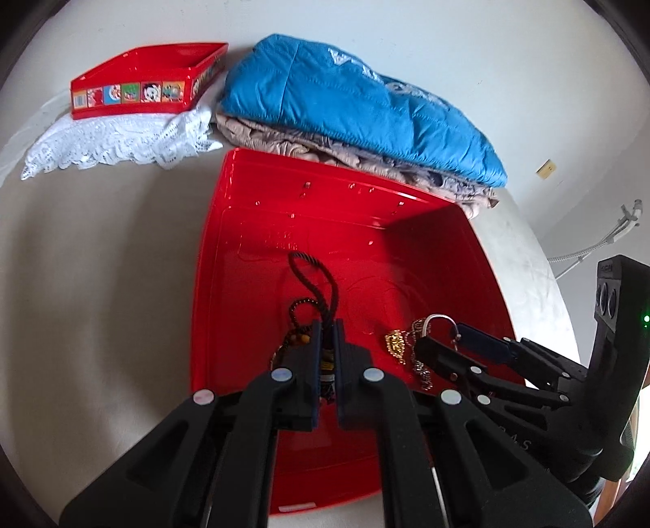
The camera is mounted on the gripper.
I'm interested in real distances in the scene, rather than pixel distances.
Input: How far apart, point to point, are pixel (144,340) and pixel (487,282)? No need to be exact.
Output: 299 mm
Input: Tell me the distance between pixel (361,375) and pixel (532,292). No need to be exact.
Output: 498 mm
Input: Which sits in front relative to the camera, pixel (361,375) or pixel (477,374)?
Output: Pixel (361,375)
Input: Pixel (497,359) is how far from pixel (477,374)? No need to be exact.
Output: 69 mm
Input: Depth to pixel (144,340), please. No need to be exact.
Output: 134 mm
Input: Range to pixel (497,359)? No need to be exact.
Output: 149 mm
